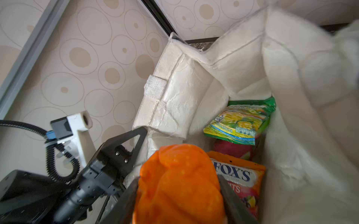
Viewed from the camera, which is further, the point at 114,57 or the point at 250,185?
the point at 114,57

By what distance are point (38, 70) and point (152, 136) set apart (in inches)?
15.56

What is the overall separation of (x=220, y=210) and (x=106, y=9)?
23.87 inches

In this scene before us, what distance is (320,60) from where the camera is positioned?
0.286ft

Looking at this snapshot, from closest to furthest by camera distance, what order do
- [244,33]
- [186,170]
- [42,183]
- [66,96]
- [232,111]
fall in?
[186,170] < [244,33] < [42,183] < [232,111] < [66,96]

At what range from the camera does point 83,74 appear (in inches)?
17.02

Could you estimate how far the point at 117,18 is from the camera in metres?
0.47

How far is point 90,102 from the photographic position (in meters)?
0.47

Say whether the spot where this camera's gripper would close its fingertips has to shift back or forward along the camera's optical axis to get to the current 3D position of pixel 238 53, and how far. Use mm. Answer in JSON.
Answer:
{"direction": "forward", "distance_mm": 65}

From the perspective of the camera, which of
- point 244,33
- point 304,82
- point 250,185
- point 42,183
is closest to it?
point 304,82

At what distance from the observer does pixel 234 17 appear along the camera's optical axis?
0.45 meters

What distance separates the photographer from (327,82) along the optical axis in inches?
3.38

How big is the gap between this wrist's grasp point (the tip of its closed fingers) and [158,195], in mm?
30

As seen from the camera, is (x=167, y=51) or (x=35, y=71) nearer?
(x=167, y=51)

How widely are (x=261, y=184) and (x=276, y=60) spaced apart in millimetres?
236

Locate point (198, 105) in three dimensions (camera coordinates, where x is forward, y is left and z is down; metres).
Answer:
(0.313, -0.047, -0.013)

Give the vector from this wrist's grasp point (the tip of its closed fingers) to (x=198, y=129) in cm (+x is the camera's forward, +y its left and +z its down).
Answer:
(25.4, -5.5, -0.3)

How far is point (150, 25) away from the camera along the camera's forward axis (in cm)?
57.3

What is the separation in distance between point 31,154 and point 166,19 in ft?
2.27

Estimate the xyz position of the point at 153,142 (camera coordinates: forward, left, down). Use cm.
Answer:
(25.2, 5.3, 6.0)

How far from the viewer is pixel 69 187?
0.684ft

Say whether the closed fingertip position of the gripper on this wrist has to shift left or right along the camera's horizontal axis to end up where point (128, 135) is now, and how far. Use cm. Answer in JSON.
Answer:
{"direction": "left", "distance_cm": 9.5}

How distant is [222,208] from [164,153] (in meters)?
0.05

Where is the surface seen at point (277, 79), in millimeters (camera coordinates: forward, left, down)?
(140, -111, -33)

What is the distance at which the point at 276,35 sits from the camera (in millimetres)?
114

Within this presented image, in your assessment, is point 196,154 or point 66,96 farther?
point 66,96

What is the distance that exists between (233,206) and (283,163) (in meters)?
0.23
